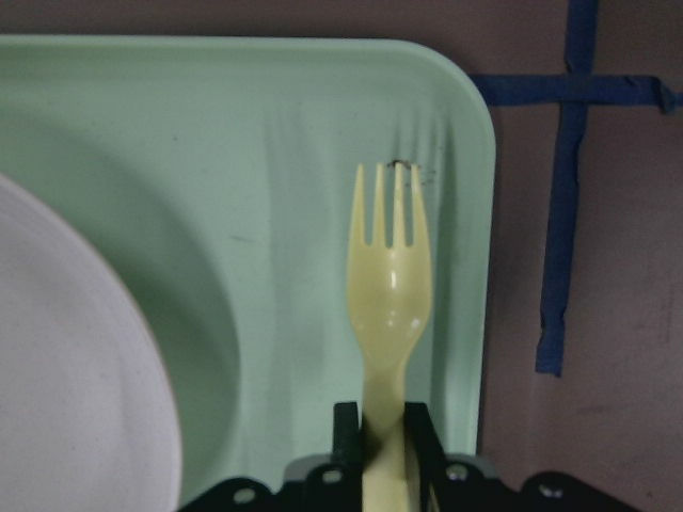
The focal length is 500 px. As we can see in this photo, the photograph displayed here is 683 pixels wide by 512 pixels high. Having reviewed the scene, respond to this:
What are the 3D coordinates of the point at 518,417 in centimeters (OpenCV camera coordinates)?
(6.6, 6.1, 18.7)

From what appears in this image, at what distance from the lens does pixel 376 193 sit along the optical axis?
0.158 metres

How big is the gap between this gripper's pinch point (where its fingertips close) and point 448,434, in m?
0.038

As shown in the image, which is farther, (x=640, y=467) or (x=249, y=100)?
(x=640, y=467)

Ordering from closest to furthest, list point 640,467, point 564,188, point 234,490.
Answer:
point 234,490 < point 564,188 < point 640,467

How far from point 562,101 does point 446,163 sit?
45mm

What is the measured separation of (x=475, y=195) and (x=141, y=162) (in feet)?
0.366

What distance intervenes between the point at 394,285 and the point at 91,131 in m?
0.110

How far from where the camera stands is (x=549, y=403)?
187 mm

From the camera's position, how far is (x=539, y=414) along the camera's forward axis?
188 millimetres

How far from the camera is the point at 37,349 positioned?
170mm

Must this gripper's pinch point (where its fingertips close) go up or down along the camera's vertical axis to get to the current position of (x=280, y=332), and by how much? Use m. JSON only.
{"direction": "up", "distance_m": 0.031}

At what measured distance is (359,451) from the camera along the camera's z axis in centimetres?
12.8

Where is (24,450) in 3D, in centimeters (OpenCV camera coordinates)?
(-11.5, 6.9, 17.7)

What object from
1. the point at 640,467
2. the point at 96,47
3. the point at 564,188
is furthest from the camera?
the point at 640,467

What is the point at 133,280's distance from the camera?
6.73 inches

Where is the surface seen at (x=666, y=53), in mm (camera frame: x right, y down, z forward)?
(110, -69, 167)

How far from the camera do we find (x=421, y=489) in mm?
121

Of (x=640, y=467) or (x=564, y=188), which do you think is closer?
(x=564, y=188)

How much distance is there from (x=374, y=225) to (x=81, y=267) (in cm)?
9.3

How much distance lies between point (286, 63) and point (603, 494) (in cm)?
14.5

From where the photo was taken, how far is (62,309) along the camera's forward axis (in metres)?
0.167

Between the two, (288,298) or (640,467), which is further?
(640,467)

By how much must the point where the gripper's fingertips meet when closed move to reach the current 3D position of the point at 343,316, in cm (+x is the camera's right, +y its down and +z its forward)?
(-1.2, -3.7, 1.6)

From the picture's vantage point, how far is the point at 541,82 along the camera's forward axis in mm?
167

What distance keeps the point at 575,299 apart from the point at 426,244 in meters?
0.066

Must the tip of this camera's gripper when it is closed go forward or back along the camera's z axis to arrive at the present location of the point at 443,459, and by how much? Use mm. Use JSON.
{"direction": "back", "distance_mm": 40}
